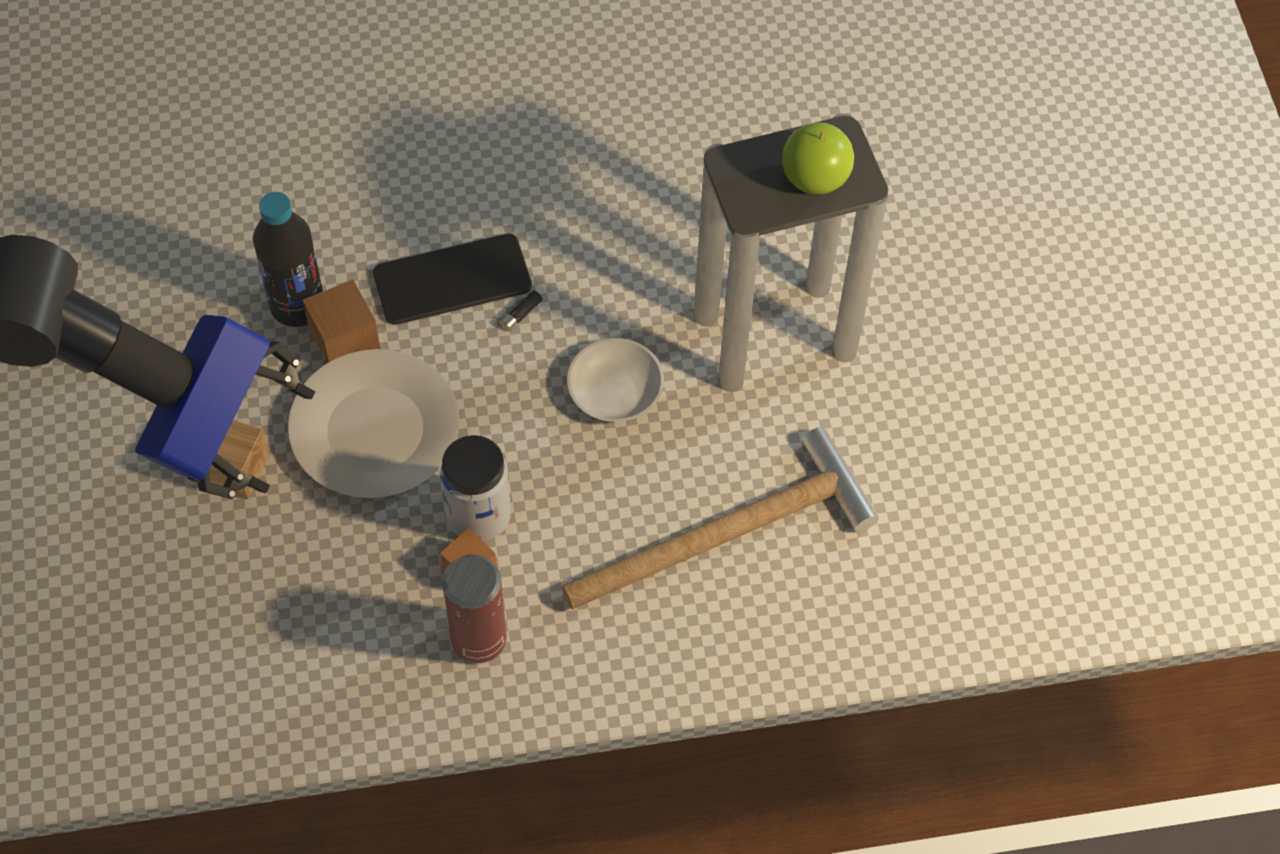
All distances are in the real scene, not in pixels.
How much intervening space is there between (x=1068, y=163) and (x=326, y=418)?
841 mm

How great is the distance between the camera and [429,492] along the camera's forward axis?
213.6 centimetres

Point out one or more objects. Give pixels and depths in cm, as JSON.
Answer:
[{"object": "hammer", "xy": [738, 523], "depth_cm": 209.7}, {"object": "can", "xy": [475, 608], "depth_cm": 193.6}]

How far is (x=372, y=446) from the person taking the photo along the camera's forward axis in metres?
2.16

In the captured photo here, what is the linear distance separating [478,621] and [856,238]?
0.50 metres

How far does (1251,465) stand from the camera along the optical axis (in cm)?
216.4

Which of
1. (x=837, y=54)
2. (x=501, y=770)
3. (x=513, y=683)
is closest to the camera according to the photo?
(x=513, y=683)

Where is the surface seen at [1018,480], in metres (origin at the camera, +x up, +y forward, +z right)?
(-0.053, 2.152, 0.375)

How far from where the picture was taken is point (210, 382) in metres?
1.71

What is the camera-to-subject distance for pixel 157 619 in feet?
6.78

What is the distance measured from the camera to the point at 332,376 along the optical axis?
218.3 cm

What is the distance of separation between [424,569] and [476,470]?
13.4 cm

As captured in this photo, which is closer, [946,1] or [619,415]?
[619,415]

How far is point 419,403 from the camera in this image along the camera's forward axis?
2.18 meters

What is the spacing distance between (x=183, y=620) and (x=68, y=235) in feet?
1.54

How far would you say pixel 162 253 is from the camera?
7.444 feet

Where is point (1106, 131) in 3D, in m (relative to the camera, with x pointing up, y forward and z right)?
(0.322, 2.364, 0.508)

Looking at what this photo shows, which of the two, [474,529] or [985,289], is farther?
[985,289]
